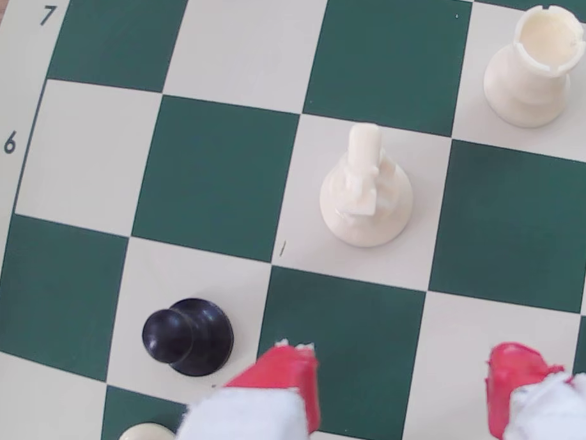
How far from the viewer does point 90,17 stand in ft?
0.67

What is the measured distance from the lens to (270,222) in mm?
188

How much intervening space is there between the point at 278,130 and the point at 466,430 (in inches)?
3.31

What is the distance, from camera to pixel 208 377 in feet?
0.60

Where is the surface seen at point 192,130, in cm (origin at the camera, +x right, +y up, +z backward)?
(-2.5, 2.2, -19.4)

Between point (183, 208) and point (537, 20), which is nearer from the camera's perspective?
point (537, 20)

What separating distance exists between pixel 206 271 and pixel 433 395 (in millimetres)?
61

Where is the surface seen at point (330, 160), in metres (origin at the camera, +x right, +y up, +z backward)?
(0.009, 0.014, -0.188)

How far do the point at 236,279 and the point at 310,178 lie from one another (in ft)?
0.10

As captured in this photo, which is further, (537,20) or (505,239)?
(505,239)

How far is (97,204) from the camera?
0.19 meters

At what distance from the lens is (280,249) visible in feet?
0.61

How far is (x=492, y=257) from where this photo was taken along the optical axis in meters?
0.18

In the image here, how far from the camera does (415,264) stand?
18.2cm

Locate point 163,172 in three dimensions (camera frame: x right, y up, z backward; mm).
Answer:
(-33, 12, -194)

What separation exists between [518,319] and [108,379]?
0.330ft

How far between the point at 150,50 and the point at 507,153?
3.75 inches

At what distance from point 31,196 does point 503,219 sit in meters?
0.12

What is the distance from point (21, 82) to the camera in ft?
0.67

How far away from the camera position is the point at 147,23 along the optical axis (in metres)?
0.20
